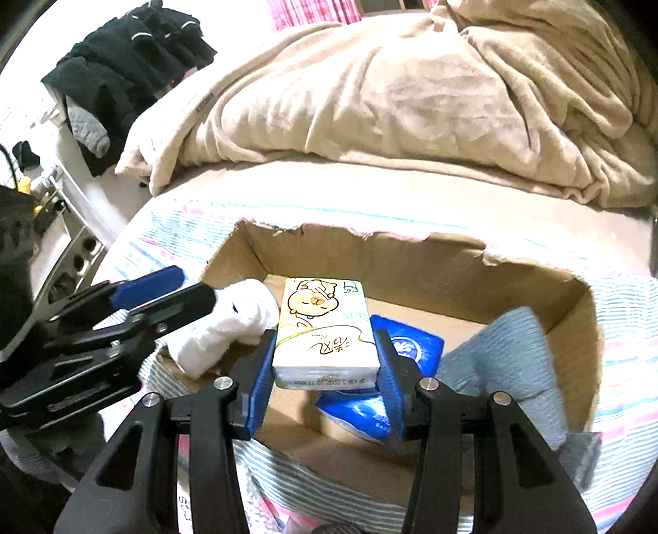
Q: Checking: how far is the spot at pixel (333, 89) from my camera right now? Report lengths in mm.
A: 296
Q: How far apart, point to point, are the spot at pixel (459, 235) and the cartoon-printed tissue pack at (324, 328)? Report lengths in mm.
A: 85
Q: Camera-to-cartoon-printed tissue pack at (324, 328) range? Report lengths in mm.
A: 112
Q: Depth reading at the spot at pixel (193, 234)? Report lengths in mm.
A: 328
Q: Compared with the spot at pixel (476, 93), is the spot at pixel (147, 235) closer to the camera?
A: Nope
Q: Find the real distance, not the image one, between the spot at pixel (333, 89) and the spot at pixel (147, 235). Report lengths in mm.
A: 353
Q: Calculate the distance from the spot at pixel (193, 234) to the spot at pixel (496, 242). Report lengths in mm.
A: 368
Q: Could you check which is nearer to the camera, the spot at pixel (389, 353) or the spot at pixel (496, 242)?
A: spot at pixel (389, 353)
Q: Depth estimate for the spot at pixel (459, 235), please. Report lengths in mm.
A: 121
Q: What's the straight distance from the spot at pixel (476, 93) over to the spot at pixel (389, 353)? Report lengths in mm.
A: 324
